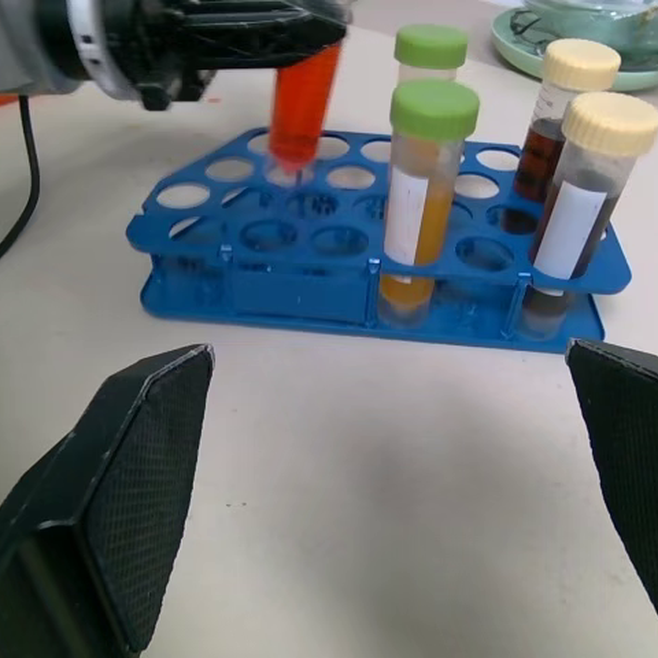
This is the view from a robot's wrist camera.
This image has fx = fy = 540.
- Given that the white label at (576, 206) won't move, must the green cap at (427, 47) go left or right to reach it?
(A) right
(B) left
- (A) right
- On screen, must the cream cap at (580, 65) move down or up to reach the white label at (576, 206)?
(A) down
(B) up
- (A) down
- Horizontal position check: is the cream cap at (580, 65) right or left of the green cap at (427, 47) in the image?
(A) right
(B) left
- (A) right
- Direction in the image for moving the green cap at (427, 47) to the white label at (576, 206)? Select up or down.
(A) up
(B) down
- (B) down
